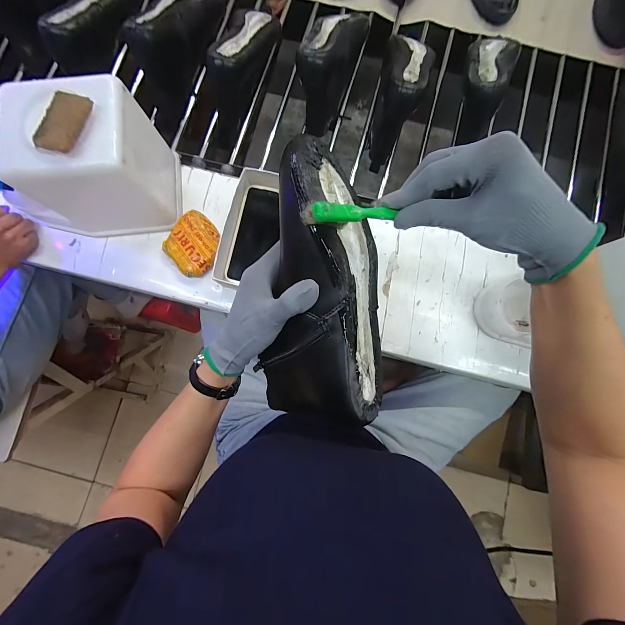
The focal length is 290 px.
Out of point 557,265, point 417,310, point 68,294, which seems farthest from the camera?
point 68,294

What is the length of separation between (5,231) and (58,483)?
4.153 ft

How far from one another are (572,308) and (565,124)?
601mm

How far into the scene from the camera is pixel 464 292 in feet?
1.600

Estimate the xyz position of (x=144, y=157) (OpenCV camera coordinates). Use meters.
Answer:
(-0.231, -0.213, 0.399)

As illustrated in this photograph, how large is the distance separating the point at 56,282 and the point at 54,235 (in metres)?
0.186

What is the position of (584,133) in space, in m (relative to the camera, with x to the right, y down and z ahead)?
(0.541, -0.357, 0.577)

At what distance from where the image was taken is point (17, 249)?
46.7 centimetres

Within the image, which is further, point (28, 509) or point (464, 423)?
point (28, 509)

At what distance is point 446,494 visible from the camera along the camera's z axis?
10.03 inches

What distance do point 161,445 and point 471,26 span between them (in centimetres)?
92.7

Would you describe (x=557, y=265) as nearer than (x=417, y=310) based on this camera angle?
Yes

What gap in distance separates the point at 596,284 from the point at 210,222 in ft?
1.608

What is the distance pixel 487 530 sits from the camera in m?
1.119

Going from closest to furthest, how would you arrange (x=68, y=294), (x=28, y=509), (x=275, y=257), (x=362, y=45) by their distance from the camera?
(x=275, y=257) < (x=362, y=45) < (x=68, y=294) < (x=28, y=509)

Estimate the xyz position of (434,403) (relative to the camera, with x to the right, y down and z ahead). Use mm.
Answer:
(226, 168, 535)

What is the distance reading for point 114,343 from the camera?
0.935 meters

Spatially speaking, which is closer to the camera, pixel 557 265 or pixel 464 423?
pixel 557 265

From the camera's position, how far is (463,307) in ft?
1.590

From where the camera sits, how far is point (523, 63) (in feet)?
1.939

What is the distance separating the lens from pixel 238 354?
276 millimetres

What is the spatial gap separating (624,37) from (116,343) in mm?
1484

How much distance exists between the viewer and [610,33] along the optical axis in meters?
0.609
